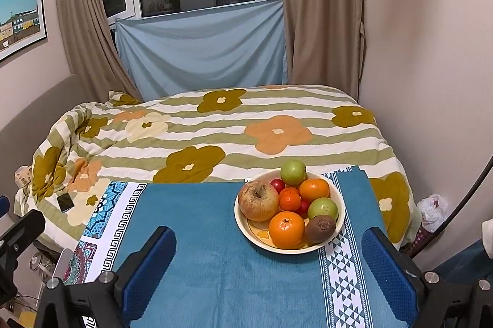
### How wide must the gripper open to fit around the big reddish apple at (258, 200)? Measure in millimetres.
69 mm.

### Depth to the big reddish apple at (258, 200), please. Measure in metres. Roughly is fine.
0.37 m.

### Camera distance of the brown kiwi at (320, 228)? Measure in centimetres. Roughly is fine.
31 cm.

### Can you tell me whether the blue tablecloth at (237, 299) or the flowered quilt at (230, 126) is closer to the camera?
The blue tablecloth.

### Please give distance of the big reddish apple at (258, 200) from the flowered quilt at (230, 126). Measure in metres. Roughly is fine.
0.72 m.

